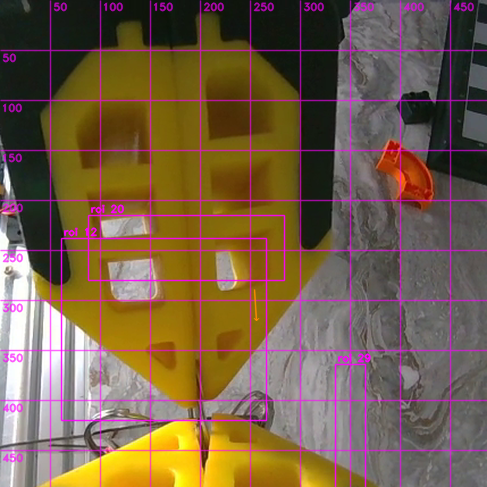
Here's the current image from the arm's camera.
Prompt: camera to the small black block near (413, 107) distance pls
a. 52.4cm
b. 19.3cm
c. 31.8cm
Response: a

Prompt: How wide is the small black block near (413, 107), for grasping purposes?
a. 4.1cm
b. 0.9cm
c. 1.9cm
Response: a

